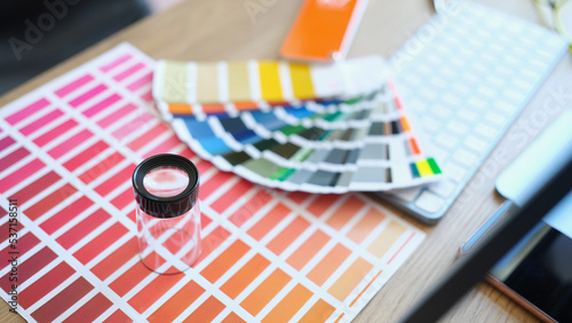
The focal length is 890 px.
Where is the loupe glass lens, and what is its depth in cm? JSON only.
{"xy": [166, 181], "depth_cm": 48.8}
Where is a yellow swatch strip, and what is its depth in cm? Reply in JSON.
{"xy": [175, 81], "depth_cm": 59.4}
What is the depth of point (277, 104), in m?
0.588
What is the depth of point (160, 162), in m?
0.483
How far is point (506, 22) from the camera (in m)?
0.664
